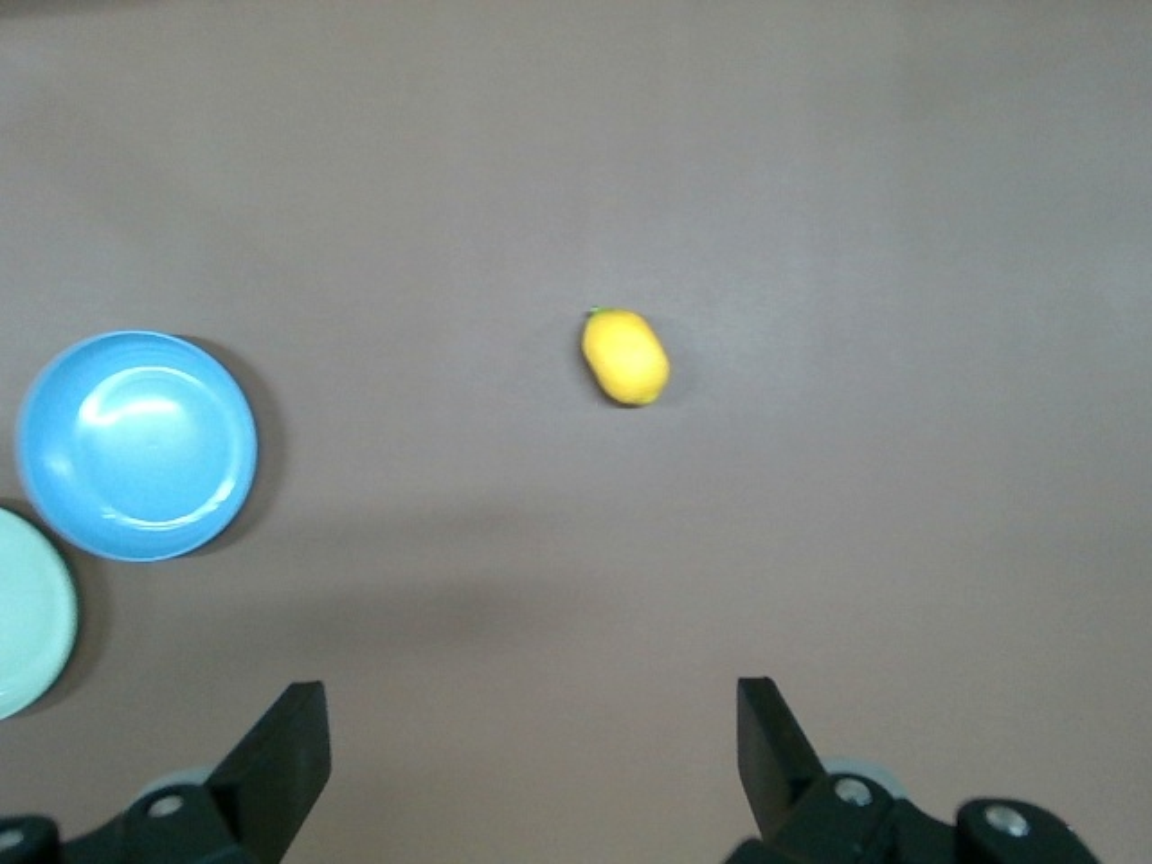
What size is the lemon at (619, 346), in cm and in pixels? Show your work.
Actual size ≈ 8.7 cm
Edges: (601, 309), (648, 402)
Apparent size = √((648 − 601)² + (402 − 309)²) = 104 px
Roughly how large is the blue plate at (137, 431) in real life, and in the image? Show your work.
Actual size ≈ 19.9 cm
Edges: (17, 446), (256, 446)
Apparent size = 256 − 17 = 239 px
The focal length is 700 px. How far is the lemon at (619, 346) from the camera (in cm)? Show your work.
Distance from the camera = focal length × actual size ÷ apparent size = 700 × 8.7 ÷ 104 = 58.6 cm
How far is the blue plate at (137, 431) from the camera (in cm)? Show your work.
Distance from the camera = focal length × actual size ÷ apparent size = 700 × 19.9 ÷ 239 = 58.3 cm
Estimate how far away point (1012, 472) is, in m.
0.63
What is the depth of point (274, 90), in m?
0.61
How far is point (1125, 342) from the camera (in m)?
0.63
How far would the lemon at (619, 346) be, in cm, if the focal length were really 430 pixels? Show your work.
Distance from the camera = focal length × actual size ÷ apparent size = 430 × 8.7 ÷ 104 = 36.0 cm
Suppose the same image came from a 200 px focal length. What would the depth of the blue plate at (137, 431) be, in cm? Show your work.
Distance from the camera = focal length × actual size ÷ apparent size = 200 × 19.9 ÷ 239 = 16.7 cm
